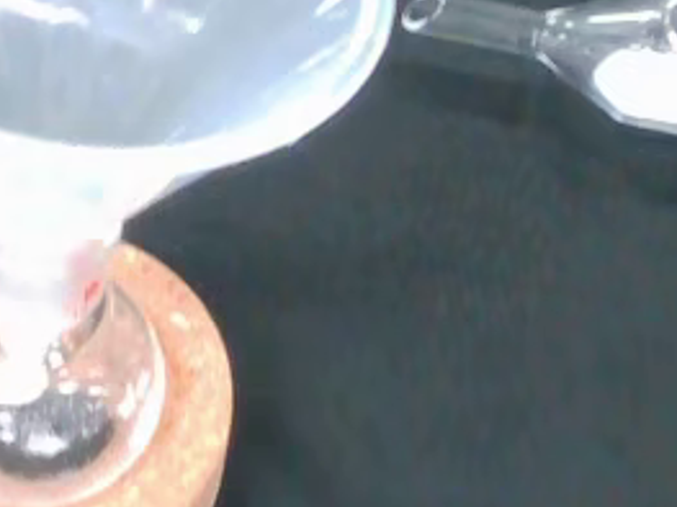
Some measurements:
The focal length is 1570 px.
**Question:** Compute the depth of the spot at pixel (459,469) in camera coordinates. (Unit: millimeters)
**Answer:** 356 mm

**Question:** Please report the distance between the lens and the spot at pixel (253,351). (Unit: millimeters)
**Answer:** 365 mm

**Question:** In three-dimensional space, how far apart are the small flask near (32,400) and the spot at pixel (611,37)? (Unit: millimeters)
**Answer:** 189 mm

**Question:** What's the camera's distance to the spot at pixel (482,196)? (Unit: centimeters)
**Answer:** 39.5 cm

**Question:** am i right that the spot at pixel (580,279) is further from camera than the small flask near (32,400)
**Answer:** yes

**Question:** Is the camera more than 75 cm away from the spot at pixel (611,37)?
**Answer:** no

